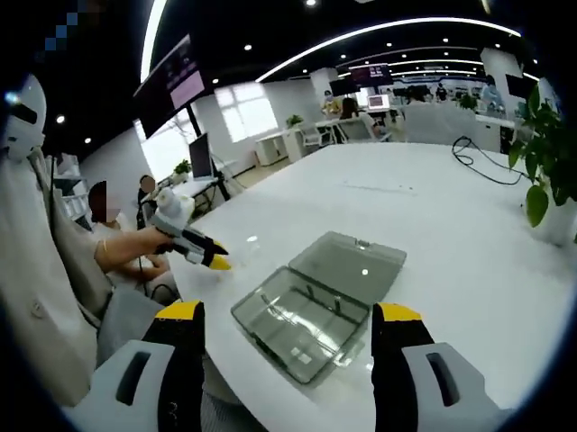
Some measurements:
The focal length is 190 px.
how far away is the spot at (312, 148) from the camera in this shot
150.4 in
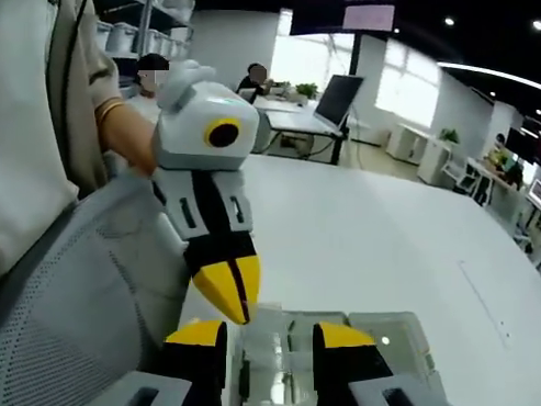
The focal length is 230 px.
how far away is the spot at (120, 330) from the camera in this shot
7.6 in
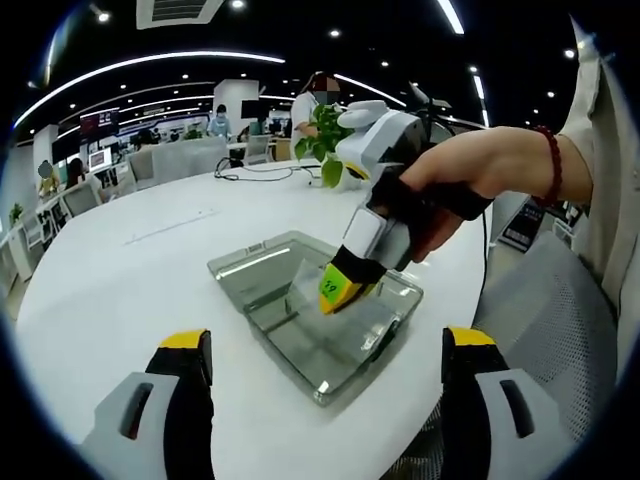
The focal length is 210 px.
how far away is the spot at (417, 81) from the camera in this shot
143.1 in
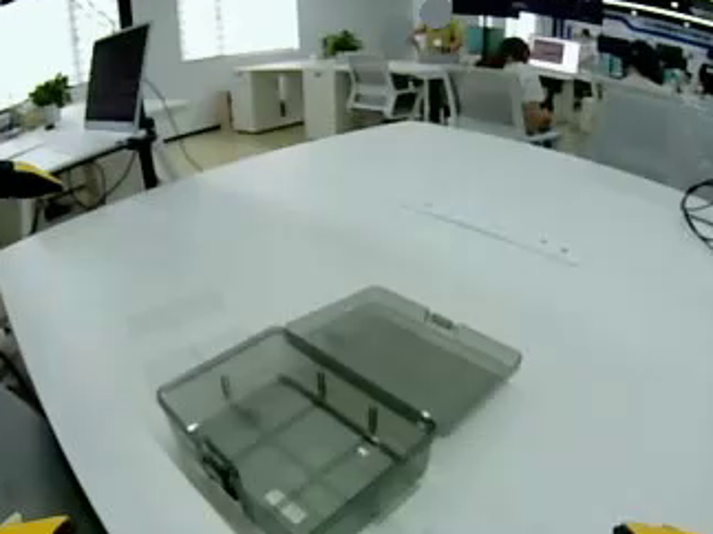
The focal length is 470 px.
how far away is the spot at (283, 87) from the camera in this shot
188.8 in
